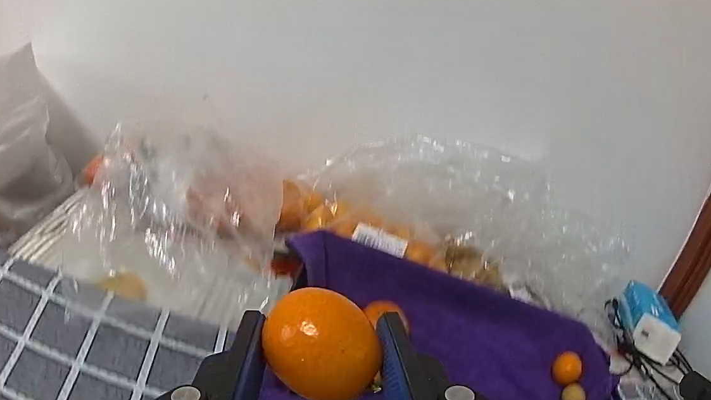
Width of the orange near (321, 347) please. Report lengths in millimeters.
35 mm

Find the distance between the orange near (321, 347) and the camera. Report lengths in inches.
3.9 in

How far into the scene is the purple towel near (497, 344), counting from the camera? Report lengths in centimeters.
33.8 cm

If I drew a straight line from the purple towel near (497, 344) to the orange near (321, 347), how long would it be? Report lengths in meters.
0.307 m

